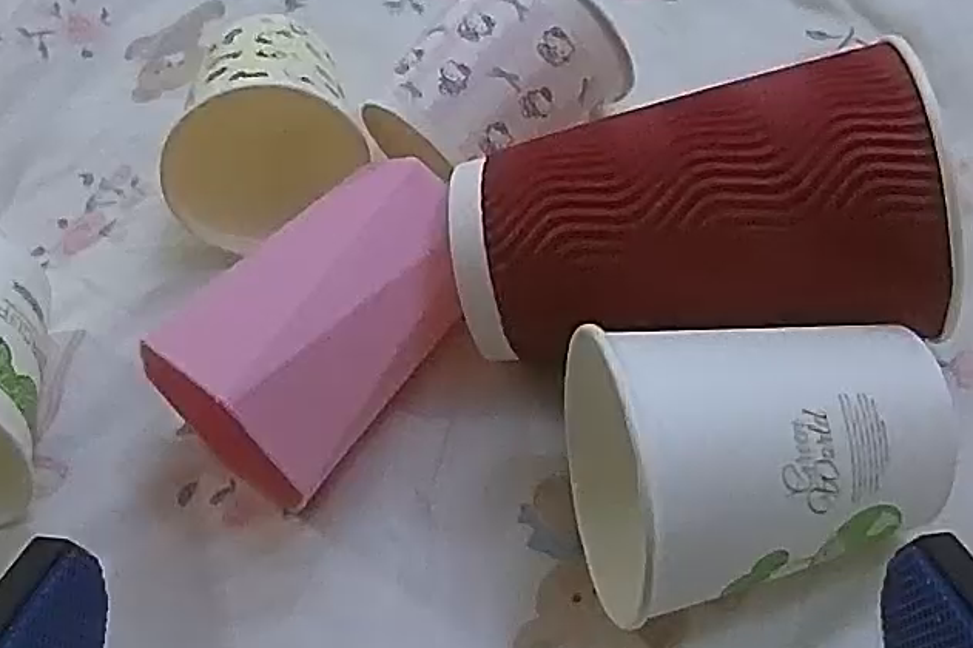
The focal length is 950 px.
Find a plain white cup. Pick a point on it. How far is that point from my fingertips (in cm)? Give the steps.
Where the fingertips would meet: pixel (500, 537), depth ≈ 12.9 cm
Plain white cup: pixel (723, 457), depth ≈ 18.6 cm
Forward = object depth - fingertip depth = 18.6 - 12.9 = 5.7 cm
Right of the fingertips ≈ 4.6 cm
Down from the fingertips ≈ 0.0 cm
Straight-line distance = sqrt(forward^2 + right^2 + down^2) = sqrt(5.7^2 + 4.6^2 + 0.0^2) = 7.3 cm
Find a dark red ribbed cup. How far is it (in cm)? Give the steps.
Position in the image: (782, 199)
Opposite edges: (456, 267), (945, 182)
Size in the image = sqrt((945 - 456)^2 + (267 - 182)^2) = 496 px
True size ≈ 12.7 cm
Distance from the camera = focal length * true size / size in the image = 950 * 12.7 / 496 = 24.3 cm
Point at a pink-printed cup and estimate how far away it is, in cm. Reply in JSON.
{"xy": [526, 59], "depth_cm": 29.5}
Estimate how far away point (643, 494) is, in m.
0.181
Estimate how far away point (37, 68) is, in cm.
42.9
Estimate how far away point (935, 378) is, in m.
0.203
